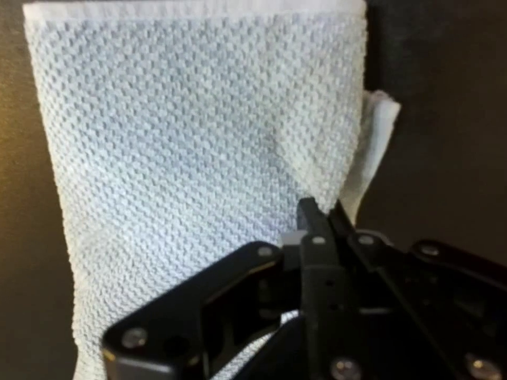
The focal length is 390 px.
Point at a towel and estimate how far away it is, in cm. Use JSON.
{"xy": [214, 119], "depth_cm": 16.2}
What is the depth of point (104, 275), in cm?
18.8
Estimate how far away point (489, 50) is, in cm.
15.6
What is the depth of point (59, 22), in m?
0.151
